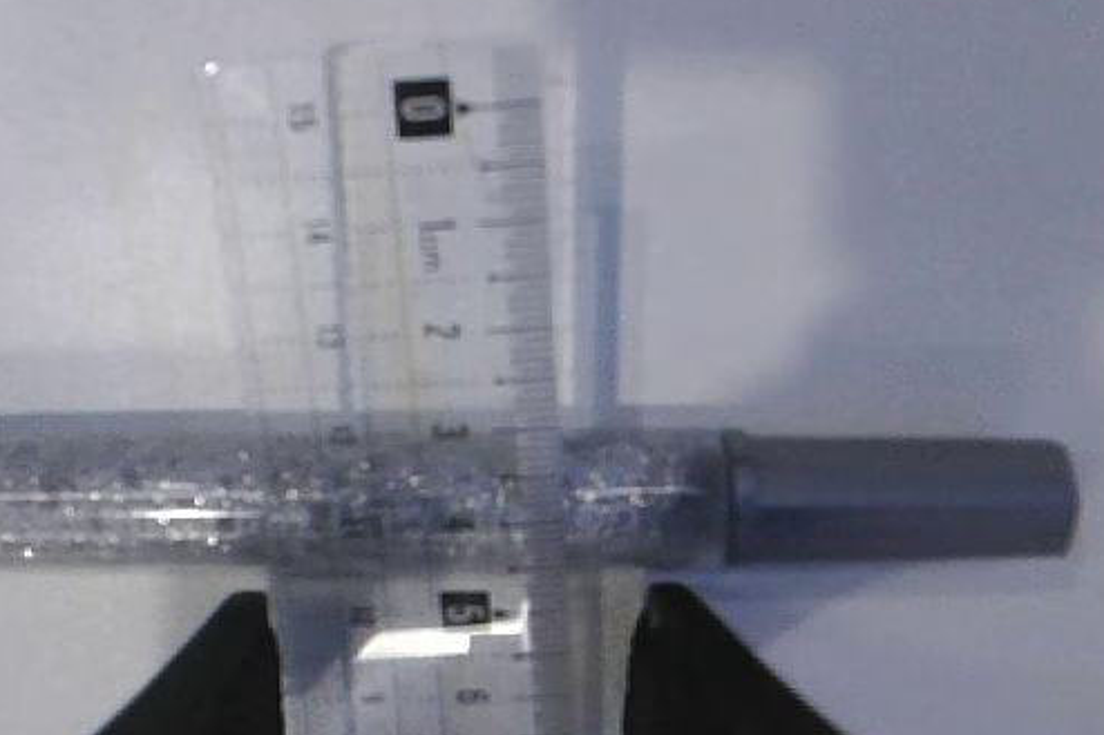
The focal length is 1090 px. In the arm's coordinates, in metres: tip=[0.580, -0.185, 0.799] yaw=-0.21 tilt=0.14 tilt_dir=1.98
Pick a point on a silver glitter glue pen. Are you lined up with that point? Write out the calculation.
Silver glitter glue pen: at (255, 499)
Where the gripper would land: (450, 618)
Error right in the image ≈ -0.021 m
Error up in the image ≈ 0.014 m
Image right, in the arm's axes = (cos(yaw), sin(yaw)) = (cos(-0.21), sin(-0.21)) = (0.978, -0.208)
Image up, in the arm's axes = (-sin(yaw), cos(yaw)) = (0.208, 0.978)
Move = error right × image right + error up × image up = -0.021 × (0.978, -0.208) + 0.014 × (0.208, 0.978) = (-0.018, 0.018) m
Goal = tip + move = (0.580, -0.185) + (-0.018, 0.018) = (0.562, -0.167) m
Distance to move = √((-0.018)² + 0.018²) = 0.025 m
Lined up (within 0.02 m)? 0.025 ≥ 0.02, so no
